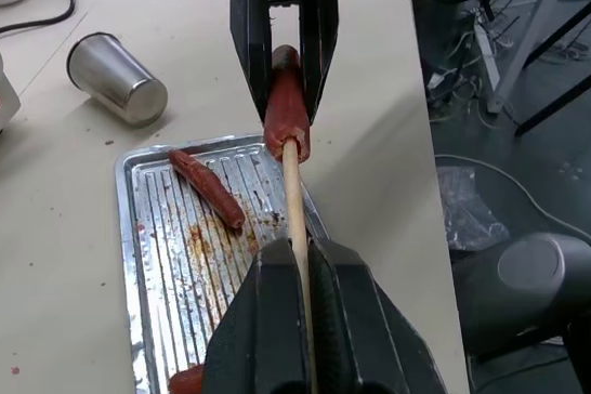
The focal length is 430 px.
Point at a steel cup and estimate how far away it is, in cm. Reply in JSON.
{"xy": [120, 78], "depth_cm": 36.0}
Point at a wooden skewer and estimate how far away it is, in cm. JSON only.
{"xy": [292, 196], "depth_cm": 11.0}
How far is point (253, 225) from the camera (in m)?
0.302
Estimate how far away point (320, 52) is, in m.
0.157
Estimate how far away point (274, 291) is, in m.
0.070
